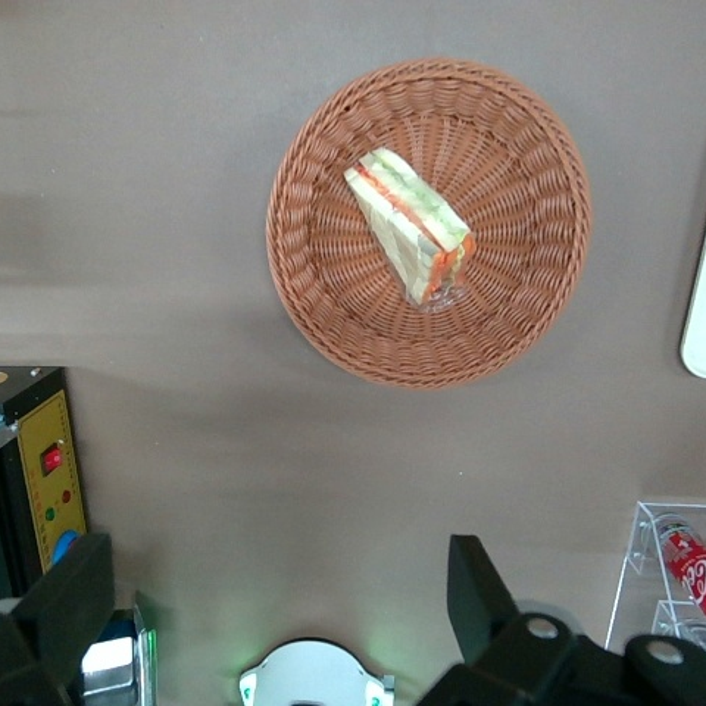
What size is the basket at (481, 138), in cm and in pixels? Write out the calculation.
Physical size ≈ 29.3 cm
Edge pixels: (335, 363), (520, 85)
Size in pixels = sqrt((520 - 335)^2 + (363 - 85)^2) = 334 px
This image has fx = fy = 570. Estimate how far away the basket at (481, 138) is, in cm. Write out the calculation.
Distance = focal length * physical size / size in pixels = 570 * 29.3 / 334 = 50.0 cm
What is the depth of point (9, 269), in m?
0.60
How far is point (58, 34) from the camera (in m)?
0.54
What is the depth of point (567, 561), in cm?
67.5
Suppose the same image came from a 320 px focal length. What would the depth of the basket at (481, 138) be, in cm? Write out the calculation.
Distance = focal length * physical size / size in pixels = 320 * 29.3 / 334 = 28.1 cm
